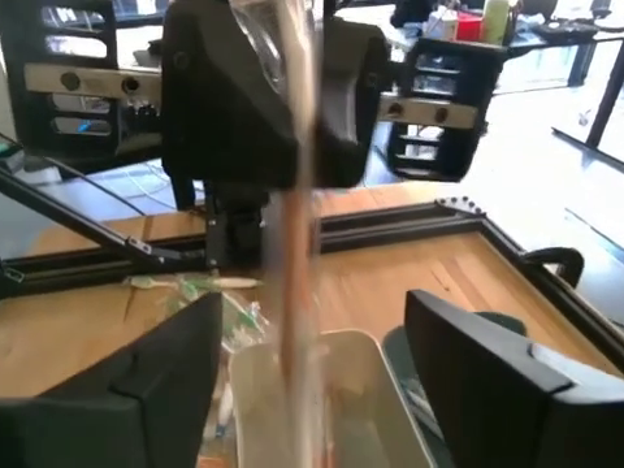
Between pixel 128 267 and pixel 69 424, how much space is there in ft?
1.971

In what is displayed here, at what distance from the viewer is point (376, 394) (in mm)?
398

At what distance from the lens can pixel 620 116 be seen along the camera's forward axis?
129.29 inches

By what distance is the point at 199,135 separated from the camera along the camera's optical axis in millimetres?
134

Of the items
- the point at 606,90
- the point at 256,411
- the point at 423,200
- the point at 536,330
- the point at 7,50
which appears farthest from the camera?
the point at 606,90

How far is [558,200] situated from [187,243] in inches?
92.23

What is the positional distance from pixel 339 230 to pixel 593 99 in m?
3.837

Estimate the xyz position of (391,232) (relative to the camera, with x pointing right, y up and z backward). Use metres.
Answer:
(0.122, 0.003, -0.660)

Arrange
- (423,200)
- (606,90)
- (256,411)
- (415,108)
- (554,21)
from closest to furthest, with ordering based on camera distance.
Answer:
(415,108) → (256,411) → (423,200) → (554,21) → (606,90)

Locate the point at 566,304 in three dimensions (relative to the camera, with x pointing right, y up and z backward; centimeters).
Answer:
(30.6, -8.6, -52.8)

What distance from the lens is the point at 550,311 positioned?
20.91 inches

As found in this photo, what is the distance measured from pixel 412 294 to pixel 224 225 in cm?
57.0

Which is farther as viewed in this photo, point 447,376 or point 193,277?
point 193,277

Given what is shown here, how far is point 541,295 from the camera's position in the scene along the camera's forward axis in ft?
1.822

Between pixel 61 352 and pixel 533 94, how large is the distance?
438.5 centimetres

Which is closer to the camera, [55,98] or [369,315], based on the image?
[55,98]

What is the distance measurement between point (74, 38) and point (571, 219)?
252.1cm

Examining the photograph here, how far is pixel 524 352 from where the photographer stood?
7.4 centimetres

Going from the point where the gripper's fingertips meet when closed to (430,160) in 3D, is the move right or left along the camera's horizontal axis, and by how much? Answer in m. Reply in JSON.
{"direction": "right", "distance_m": 0.051}

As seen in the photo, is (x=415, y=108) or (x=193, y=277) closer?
(x=415, y=108)

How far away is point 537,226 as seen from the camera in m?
2.186

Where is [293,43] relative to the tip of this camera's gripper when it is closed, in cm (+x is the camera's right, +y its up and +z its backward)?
(-0.8, 7.1, -0.5)

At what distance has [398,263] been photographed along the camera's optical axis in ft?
2.023

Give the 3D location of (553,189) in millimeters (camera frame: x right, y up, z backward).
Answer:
(1381, 258, -2507)

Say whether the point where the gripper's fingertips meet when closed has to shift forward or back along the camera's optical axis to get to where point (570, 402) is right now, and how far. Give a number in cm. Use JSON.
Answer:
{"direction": "back", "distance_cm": 5.1}

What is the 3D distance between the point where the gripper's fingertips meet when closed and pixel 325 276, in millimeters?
486

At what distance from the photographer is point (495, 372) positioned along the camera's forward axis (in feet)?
0.236
